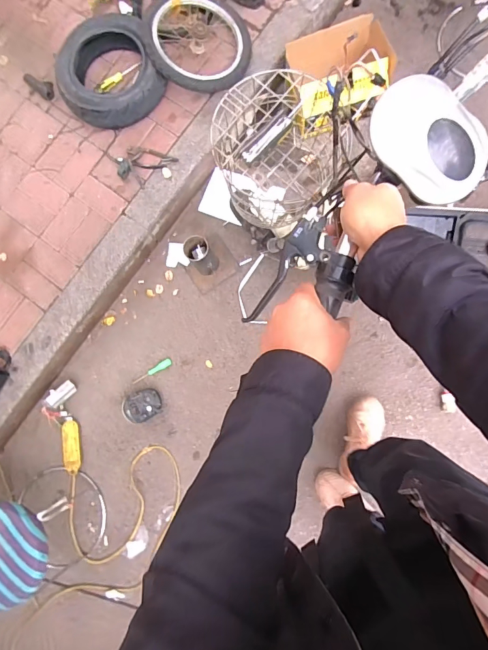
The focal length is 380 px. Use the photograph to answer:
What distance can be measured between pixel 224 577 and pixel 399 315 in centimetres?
24.8

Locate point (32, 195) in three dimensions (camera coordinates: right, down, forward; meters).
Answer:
(-0.772, -0.471, 1.384)

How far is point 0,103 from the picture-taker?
4.678 feet

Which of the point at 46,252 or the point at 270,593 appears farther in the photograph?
the point at 46,252

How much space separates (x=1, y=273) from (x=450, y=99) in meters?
1.460

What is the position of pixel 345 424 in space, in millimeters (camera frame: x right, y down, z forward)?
(341, 336, 1277)

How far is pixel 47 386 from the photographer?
1408mm

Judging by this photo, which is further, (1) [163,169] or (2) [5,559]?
(1) [163,169]

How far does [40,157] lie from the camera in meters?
1.390

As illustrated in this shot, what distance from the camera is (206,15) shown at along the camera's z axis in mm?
1334

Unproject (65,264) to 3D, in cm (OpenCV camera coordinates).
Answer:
(-63.8, -21.8, 135.7)

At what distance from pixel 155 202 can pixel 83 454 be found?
950mm

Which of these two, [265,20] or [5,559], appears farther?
[265,20]

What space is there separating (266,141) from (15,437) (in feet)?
4.514

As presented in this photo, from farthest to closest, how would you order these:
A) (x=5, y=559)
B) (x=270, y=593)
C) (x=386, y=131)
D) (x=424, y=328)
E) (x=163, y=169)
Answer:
(x=163, y=169), (x=5, y=559), (x=386, y=131), (x=424, y=328), (x=270, y=593)

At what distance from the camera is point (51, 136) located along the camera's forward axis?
4.546 ft

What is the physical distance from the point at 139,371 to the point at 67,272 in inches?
17.28

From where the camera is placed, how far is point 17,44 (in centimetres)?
145.2

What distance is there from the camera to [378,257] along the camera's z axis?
1.137ft

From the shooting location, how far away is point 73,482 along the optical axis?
1.358 metres

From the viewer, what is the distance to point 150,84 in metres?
1.289

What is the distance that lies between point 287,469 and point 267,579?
77mm

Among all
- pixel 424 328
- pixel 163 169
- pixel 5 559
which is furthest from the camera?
pixel 163 169
